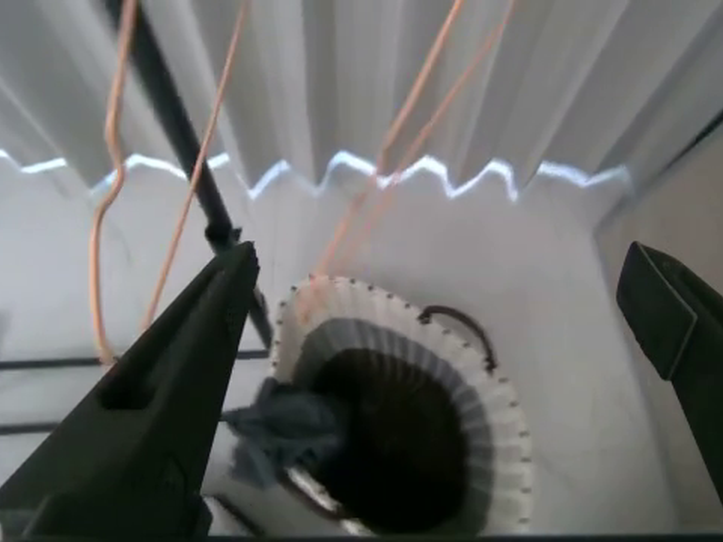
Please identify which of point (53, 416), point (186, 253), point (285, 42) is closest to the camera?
point (285, 42)

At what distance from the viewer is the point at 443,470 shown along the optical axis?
3.320 ft

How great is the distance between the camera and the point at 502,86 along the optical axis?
3.538 feet

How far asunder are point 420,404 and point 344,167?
0.699 metres

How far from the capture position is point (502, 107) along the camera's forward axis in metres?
1.144

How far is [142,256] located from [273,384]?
0.744m

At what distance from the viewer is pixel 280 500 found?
1059mm

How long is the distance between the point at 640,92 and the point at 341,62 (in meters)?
0.712

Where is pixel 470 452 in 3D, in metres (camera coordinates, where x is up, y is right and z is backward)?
(-0.352, 0.212, -0.923)

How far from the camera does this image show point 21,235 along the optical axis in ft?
4.263

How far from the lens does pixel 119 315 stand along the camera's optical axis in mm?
1226

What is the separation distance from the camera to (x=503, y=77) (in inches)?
41.30

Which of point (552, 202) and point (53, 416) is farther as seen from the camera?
point (552, 202)

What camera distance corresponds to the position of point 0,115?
1213mm

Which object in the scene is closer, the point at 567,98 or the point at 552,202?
the point at 567,98

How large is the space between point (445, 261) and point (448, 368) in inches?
18.91

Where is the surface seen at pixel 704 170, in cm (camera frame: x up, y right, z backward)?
(22.0, 75.1, -99.5)

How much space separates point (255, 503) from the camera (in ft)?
3.498

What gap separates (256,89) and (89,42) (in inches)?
13.08

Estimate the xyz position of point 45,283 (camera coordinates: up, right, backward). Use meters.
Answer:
(-0.032, -0.770, -1.252)

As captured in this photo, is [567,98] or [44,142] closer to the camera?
[567,98]

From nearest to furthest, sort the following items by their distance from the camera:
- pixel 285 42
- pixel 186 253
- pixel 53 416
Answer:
pixel 285 42, pixel 53 416, pixel 186 253

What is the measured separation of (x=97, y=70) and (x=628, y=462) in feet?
4.940
